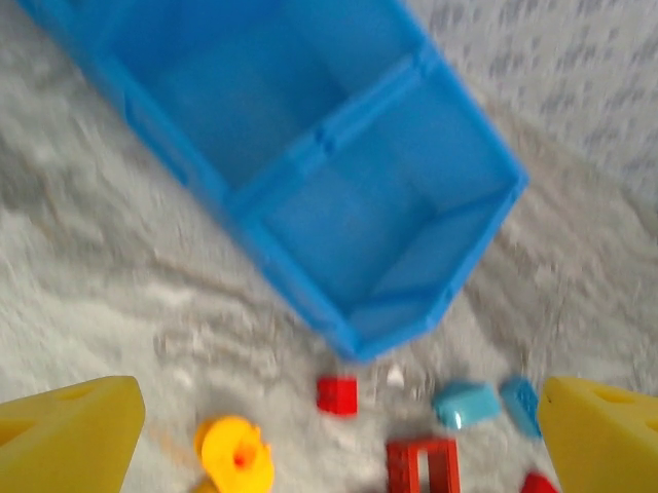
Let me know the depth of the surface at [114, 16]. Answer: 25.8 cm.
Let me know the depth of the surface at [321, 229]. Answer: 39.0 cm.
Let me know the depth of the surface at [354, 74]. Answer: 42.2 cm.
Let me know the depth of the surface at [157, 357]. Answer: 29.9 cm.
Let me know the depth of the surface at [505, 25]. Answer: 50.9 cm.
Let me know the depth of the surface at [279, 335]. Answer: 34.9 cm.
